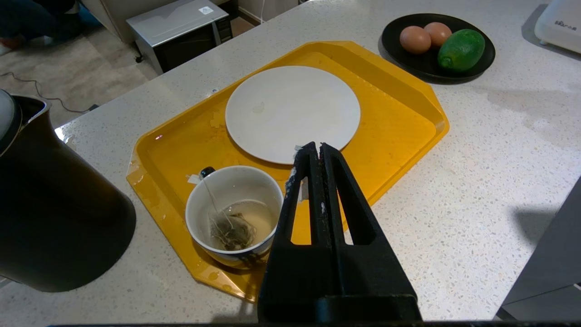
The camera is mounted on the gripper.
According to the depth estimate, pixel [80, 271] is 12 inches from the camera.
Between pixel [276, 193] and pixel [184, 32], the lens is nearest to pixel [276, 193].
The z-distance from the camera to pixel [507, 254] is 14 inches.
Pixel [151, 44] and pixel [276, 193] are 63 inches apart.
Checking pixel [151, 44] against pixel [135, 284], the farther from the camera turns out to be pixel [151, 44].
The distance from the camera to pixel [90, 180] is 12 inches.
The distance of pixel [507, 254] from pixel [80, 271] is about 19 inches.
